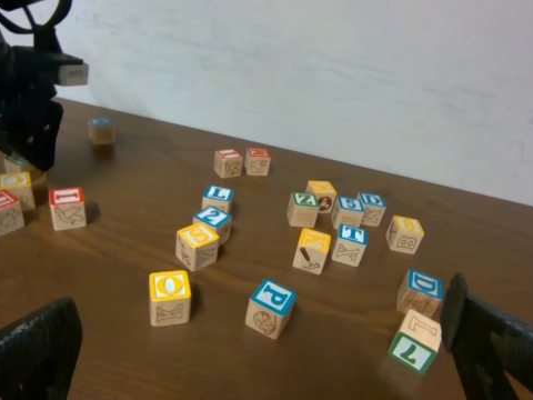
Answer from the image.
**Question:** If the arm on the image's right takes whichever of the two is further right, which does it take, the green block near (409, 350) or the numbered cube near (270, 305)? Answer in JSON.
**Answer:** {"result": "the green block"}

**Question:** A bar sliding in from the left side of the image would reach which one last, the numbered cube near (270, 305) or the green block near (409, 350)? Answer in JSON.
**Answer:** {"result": "the green block"}

